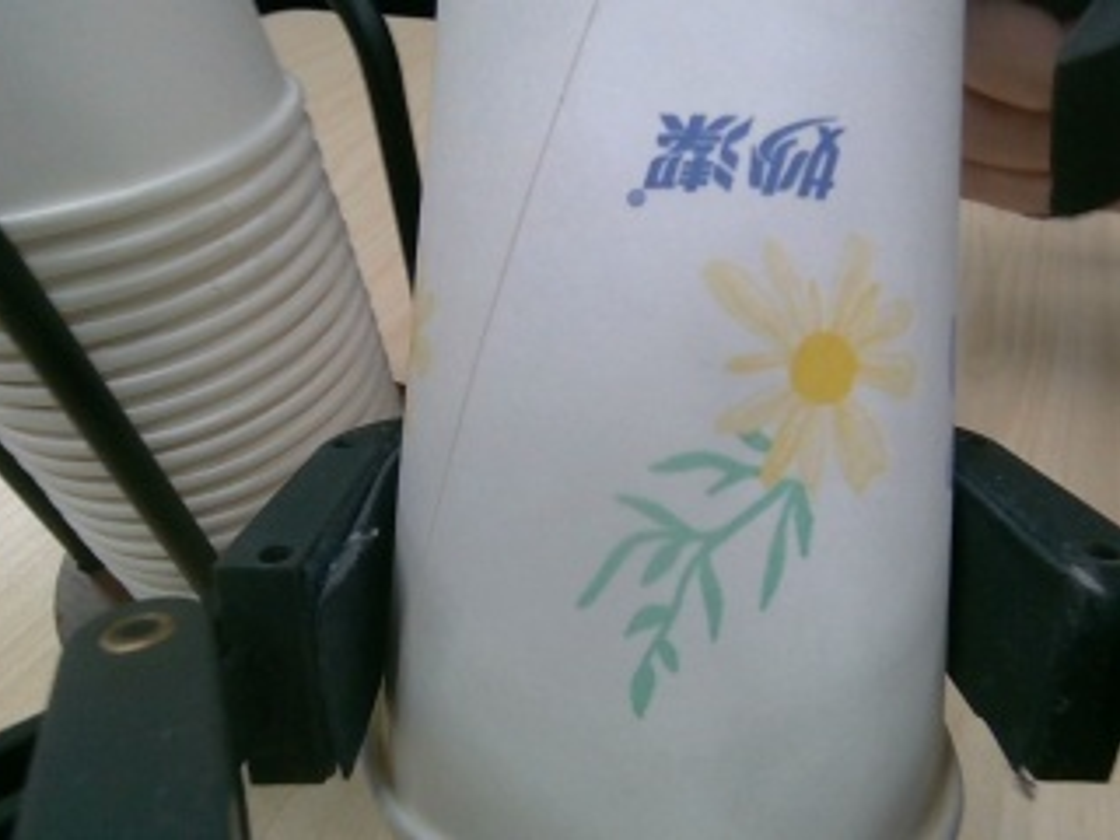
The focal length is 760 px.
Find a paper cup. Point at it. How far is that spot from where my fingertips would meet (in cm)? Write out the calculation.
Where the fingertips would meet: at (642, 470), depth ≈ 11.4 cm
Paper cup: at (673, 516), depth ≈ 5.6 cm
Forward = object depth - fingertip depth = 5.6 - 11.4 = -5.8 cm
Right of the fingertips ≈ -0.3 cm
Down from the fingertips ≈ 0.0 cm
Total distance = √(forward² + right² + down²) = √((-5.8)² + (-0.3)² + 0.0²) = 5.8 cm
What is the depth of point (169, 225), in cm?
10.6
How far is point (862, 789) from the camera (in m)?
0.060
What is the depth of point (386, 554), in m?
0.073
